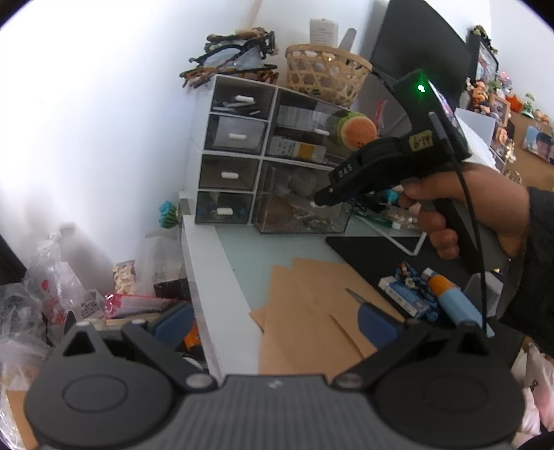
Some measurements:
Question: What's the distance from my viewpoint to the spot at pixel (319, 267)? Use a full sentence.
Answer: From the lens, the spot at pixel (319, 267) is about 11 inches away.

Question: Estimate depth: the spot at pixel (339, 191). Use a full sentence.
Answer: In camera coordinates, the spot at pixel (339, 191) has a depth of 10 inches.

Question: does the spot at pixel (364, 198) sit further than 34 inches away from the lens
(Y/N)
Answer: N

Question: Please tell me the depth of the spot at pixel (240, 362) as seen from the camera. Use a full sentence.
Answer: The z-distance from the camera to the spot at pixel (240, 362) is 6 inches.

Question: Figure out the depth difference between the spot at pixel (415, 260) and the closer spot at pixel (353, 185)
Use a full sentence.
Answer: Subtracting the depth of the spot at pixel (353, 185) from that of the spot at pixel (415, 260) gives 5 inches.

Question: How far is the spot at pixel (260, 54) from where the picture was taken? Use a full sentence.
Answer: The camera depth at the spot at pixel (260, 54) is 12 inches.

